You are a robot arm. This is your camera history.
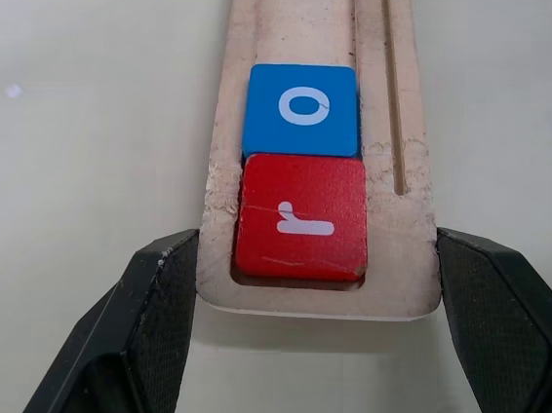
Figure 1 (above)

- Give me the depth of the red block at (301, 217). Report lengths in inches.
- 3.6 inches
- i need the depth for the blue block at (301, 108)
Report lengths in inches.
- 4.0 inches
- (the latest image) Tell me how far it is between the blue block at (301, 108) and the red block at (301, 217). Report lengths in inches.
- 1.2 inches
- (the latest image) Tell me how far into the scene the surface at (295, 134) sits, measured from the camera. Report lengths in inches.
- 3.9 inches
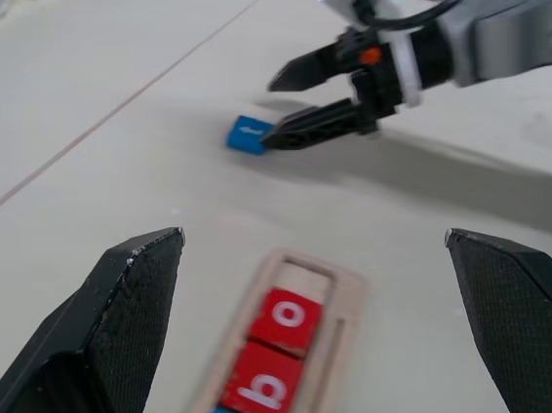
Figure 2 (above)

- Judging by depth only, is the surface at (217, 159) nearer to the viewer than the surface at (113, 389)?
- No
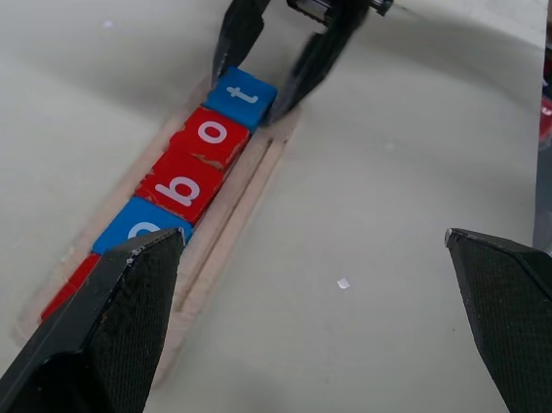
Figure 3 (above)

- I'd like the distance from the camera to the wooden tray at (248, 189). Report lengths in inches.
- 7.5 inches
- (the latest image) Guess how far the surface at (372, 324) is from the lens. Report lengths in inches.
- 6.7 inches
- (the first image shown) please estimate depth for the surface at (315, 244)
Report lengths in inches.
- 3.5 inches
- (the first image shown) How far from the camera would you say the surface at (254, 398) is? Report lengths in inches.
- 3.6 inches
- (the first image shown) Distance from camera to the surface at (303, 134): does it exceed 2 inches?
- Yes
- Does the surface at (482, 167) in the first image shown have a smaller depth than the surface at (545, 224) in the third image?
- Yes
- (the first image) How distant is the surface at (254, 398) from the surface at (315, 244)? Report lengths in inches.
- 1.6 inches
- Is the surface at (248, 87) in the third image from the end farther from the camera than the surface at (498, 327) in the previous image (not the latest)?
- Yes
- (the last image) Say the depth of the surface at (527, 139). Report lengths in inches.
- 10.1 inches
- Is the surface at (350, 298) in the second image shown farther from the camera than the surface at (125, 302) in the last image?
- Yes
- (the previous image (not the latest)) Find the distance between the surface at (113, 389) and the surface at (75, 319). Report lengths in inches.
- 0.5 inches
